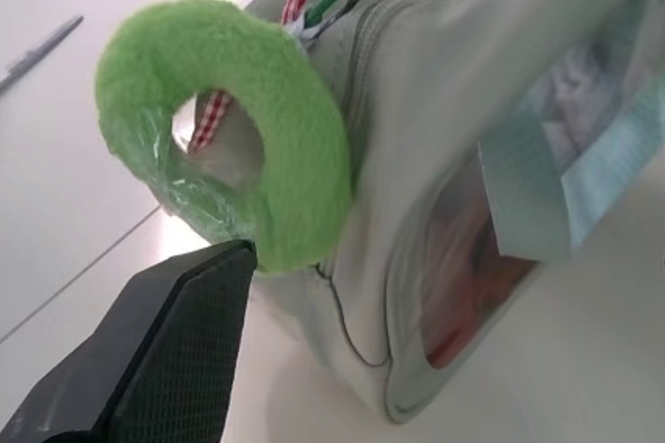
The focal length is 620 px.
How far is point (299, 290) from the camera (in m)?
0.21
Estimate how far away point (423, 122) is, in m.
0.16
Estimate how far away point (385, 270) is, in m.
0.18
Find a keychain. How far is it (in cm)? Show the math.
Location: (298, 130)
Edges: (126, 18), (340, 232)
Span in pixels = sqrt((340 - 126)^2 + (232 - 18)^2) = 303 px
Physical span: about 8.0 cm
Distance = focal length * physical span / span in pixels = 620 * 8.0 / 303 = 16.4 cm
